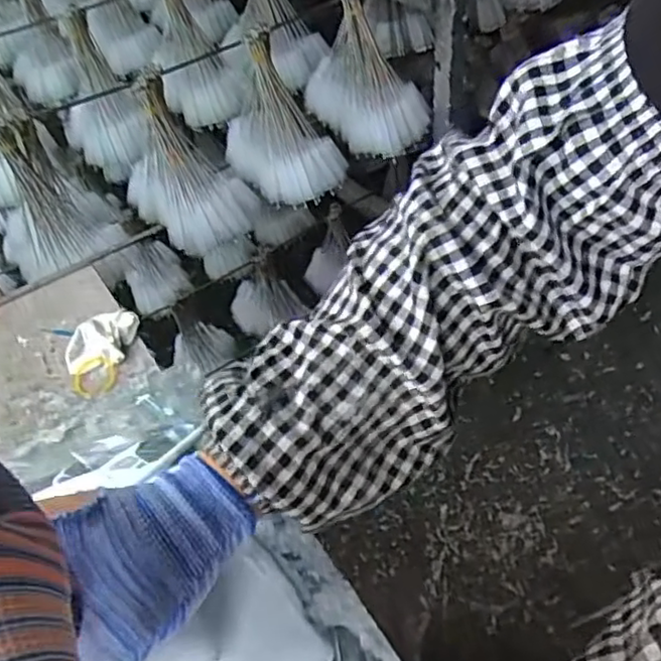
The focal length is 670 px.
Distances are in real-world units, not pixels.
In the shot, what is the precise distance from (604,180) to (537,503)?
91.5cm

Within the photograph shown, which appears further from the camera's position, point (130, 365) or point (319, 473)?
point (130, 365)

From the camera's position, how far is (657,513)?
42.13 inches

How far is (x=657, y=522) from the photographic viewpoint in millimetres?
1060

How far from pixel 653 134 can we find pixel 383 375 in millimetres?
160

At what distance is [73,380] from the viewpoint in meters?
0.471

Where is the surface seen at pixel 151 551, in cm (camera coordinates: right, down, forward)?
(-7.5, 9.2, 27.8)

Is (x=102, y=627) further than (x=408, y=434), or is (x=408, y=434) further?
(x=408, y=434)

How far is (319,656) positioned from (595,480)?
92.1 centimetres

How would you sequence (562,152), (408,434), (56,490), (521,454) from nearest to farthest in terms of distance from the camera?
(562,152)
(408,434)
(56,490)
(521,454)

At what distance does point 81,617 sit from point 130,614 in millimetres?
18

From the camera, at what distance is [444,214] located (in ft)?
1.086

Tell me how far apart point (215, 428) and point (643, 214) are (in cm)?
21.8

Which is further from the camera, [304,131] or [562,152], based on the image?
[304,131]

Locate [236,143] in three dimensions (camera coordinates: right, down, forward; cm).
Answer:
(-12.2, -24.1, 86.1)

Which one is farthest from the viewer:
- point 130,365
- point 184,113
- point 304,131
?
point 184,113

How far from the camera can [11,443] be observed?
0.439m

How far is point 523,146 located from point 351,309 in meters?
0.110

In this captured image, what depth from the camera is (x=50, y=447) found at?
1.414ft

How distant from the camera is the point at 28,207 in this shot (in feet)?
2.246

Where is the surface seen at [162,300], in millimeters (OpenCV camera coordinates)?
(-307, -54, 1222)

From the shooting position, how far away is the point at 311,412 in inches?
12.38

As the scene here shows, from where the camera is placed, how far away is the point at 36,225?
2.285 ft
